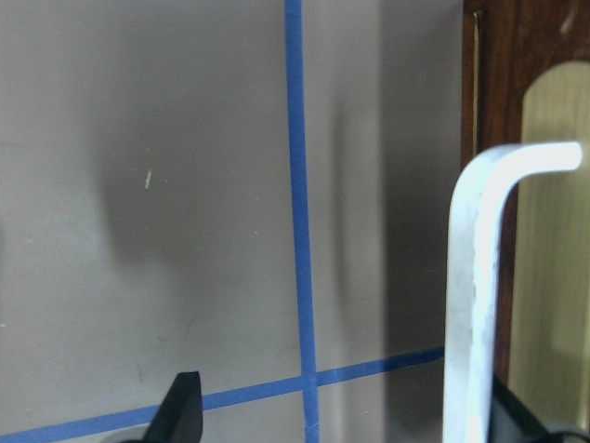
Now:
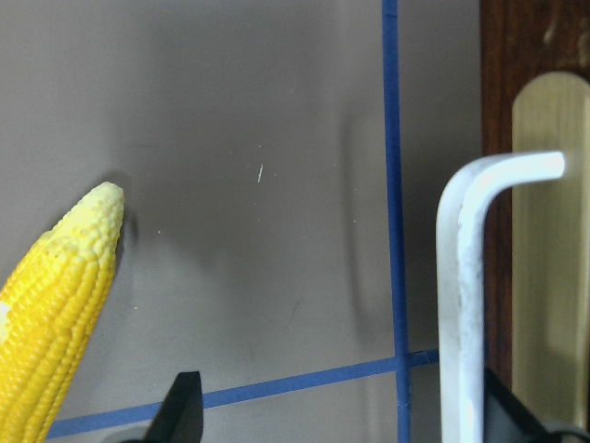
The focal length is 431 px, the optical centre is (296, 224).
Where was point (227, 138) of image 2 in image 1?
[111, 142]
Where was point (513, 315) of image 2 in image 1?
moved
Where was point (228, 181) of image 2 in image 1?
[112, 188]
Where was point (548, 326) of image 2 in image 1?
moved
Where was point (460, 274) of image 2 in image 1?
moved
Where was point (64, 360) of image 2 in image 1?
out of view
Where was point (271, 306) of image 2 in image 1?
[163, 323]
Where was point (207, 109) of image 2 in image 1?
[88, 110]
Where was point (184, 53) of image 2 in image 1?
[61, 49]
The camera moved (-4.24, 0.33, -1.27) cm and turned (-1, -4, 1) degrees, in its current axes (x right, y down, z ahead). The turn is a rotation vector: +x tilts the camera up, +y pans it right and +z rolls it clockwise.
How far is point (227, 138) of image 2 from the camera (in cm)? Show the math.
In image 1: (111, 142)
Lens distortion: small
Without the rotation = (111, 142) rotated by (1, 4, -1) degrees = (144, 139)
Shift in x = 144 - 227 = -83 px
Pixels from centre = 144 - 296 = -152 px
Depth = (focal length × move right - pixels from centre × move ahead) / shift = (431 × (-4.24) - (-152) × (-1.27)) / (-83) = (-1827.44 - 193.04) / (-83) = -2020.48 / (-83) = 24.3 cm
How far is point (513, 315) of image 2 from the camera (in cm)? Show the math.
In image 1: it moved, so can't triangulate
Estimated depth ≈ 14.2 cm
